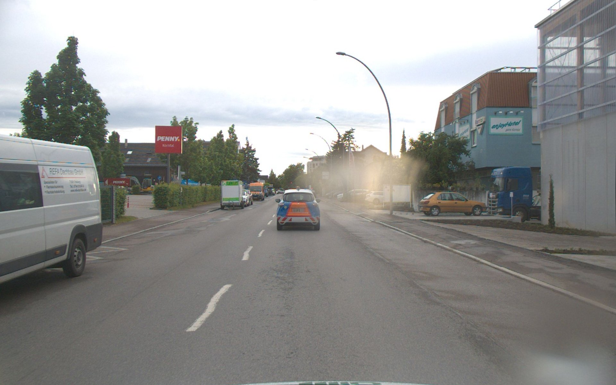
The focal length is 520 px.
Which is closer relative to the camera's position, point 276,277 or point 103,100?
point 276,277

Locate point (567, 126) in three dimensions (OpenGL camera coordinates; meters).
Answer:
(15.22, 3.58, -31.00)

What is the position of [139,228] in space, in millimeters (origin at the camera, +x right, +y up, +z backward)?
(-7621, -1648, -22715)

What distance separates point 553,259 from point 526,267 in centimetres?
150

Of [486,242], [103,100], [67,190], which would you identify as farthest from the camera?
[103,100]

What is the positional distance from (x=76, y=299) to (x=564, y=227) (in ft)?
88.3

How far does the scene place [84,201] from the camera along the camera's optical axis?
10.3m

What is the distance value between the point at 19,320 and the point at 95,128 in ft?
73.5

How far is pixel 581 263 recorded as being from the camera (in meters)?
11.0

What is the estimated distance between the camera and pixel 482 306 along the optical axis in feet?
23.5

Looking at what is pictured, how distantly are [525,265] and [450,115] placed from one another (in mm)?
44997

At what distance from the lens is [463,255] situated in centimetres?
1301

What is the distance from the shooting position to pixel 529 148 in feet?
144

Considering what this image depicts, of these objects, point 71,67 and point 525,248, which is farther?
point 71,67

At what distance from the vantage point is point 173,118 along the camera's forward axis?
47.1 meters

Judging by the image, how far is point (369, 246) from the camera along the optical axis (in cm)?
1432

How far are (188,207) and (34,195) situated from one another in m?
34.0

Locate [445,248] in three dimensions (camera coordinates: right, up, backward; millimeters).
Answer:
(3677, -1569, -14356)

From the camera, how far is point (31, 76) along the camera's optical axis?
992 inches

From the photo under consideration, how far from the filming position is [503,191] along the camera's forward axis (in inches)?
1363

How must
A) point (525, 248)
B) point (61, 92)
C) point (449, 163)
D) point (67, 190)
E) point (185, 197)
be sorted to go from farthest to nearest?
point (449, 163), point (185, 197), point (61, 92), point (525, 248), point (67, 190)

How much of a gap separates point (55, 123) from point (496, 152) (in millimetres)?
33468

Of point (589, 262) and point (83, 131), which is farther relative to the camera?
point (83, 131)
